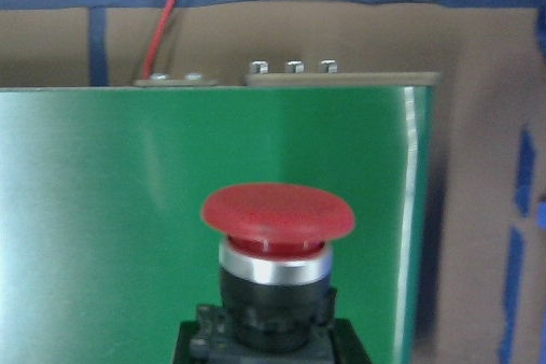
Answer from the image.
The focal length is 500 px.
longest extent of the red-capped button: 1.6 inches.
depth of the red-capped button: 5.2 inches.
